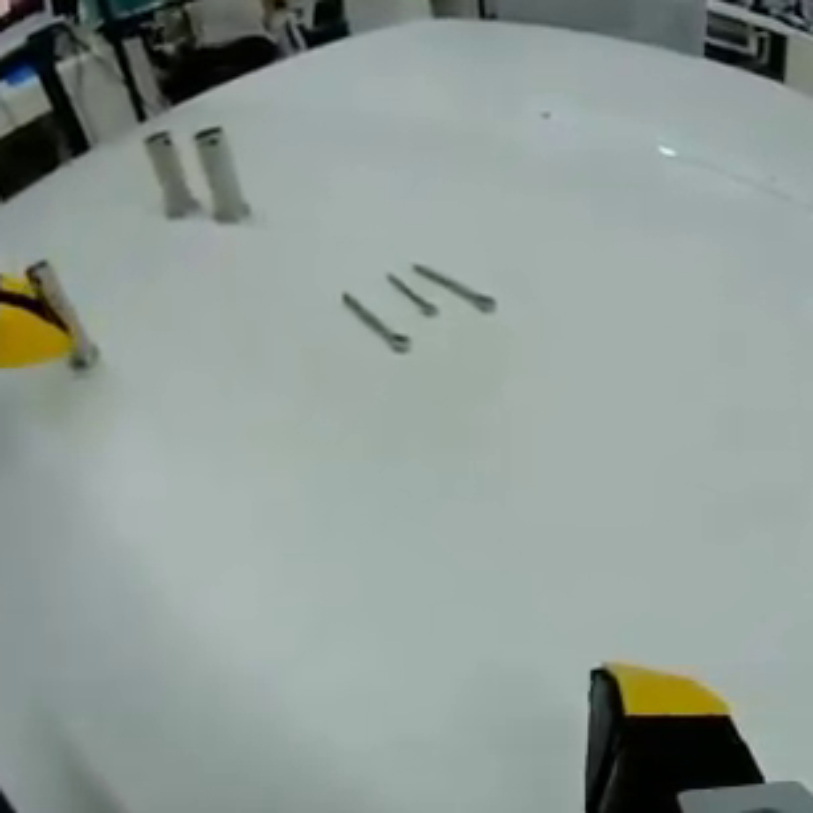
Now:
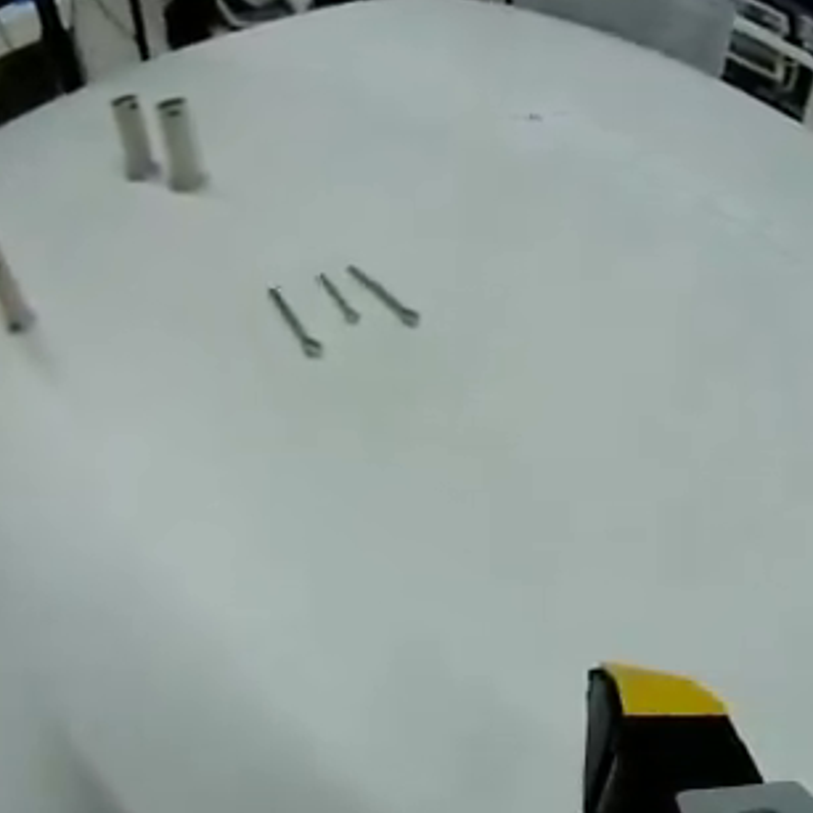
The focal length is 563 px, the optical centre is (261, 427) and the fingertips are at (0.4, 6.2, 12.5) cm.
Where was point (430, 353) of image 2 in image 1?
[505, 340]
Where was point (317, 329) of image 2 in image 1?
[399, 325]
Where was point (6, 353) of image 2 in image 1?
[75, 390]
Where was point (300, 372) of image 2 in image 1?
[389, 368]
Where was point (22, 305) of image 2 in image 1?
[85, 341]
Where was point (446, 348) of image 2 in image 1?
[518, 335]
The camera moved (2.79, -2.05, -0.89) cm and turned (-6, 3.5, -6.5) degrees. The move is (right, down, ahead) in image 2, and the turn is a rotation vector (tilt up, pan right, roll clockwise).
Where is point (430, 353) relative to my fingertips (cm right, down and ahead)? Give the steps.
In image 1: (505, 340)
Lens distortion: too large to triangulate
Estimated depth ≈ 24.6 cm
Right of the camera ≈ 7.6 cm
Down from the camera ≈ -3.4 cm
From the fingertips = (right, down, depth) − fingertips = (7.6, -3.4, 24.6) − (0.4, 6.2, 12.5) = (7.2, -9.6, 12.1) cm
Would closing now pinch that exact spot? no
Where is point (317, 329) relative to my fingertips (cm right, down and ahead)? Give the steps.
In image 1: (399, 325)
Lens distortion: small
With the camera's turn undone = (399, 325) rotated by (6, -3.5, 6.5) degrees = (380, 279)
Shift in x = 380 − 317 = 63 px
Pixels from centre = 380 − 261 = 119 px
Depth = (focal length × move right − pixels from centre × move ahead) ÷ shift = (563 × 2.79 − 119 × (-0.89)) ÷ 63 = (1570.77 − (-105.91)) ÷ 63 = 1676.68 ÷ 63 = 26.6 cm
Right of the camera ≈ 2.7 cm
Down from the camera ≈ -4.8 cm
From the fingertips = (right, down, depth) − fingertips = (2.7, -4.8, 26.6) − (0.4, 6.2, 12.5) = (2.3, -11.0, 14.1) cm
Would closing now pinch that exact spot? no
